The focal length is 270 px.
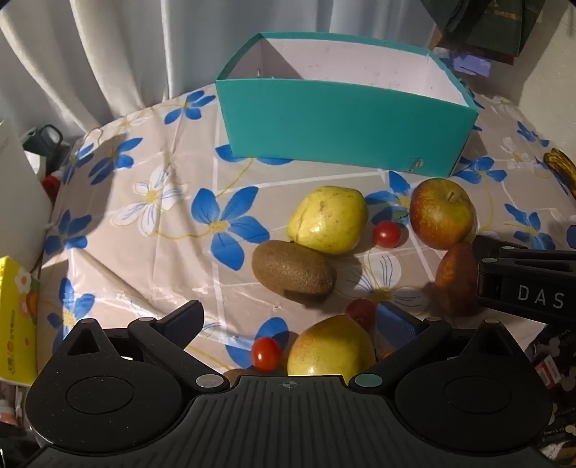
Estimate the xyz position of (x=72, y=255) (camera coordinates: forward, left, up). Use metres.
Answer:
(0.257, 0.269, -0.023)

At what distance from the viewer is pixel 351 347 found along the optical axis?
154mm

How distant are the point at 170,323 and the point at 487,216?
0.349 meters

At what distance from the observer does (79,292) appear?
0.766 ft

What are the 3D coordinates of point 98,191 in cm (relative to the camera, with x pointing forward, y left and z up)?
(31.5, 27.5, 6.6)

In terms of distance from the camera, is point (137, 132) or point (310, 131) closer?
point (310, 131)

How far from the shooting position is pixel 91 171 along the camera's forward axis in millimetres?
342

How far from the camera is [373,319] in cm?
20.2

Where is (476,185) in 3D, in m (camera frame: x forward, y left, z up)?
(0.294, -0.255, 0.071)

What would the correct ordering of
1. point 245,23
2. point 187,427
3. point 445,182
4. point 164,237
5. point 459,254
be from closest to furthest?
point 187,427 → point 459,254 → point 445,182 → point 164,237 → point 245,23

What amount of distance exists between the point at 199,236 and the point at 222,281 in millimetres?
58

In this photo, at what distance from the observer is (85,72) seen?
0.312 m

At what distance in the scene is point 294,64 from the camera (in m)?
0.385

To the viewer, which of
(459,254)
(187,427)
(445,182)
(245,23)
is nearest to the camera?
(187,427)

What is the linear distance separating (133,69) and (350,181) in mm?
417

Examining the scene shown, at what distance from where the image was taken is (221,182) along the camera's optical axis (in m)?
0.306

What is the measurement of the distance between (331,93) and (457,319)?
0.809ft

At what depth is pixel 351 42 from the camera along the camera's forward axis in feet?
1.107

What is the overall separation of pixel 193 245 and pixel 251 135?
0.139 m

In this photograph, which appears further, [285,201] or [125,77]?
[125,77]

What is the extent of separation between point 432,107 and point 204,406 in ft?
0.959

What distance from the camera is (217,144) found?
13.61 inches

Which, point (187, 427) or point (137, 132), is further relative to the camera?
point (137, 132)
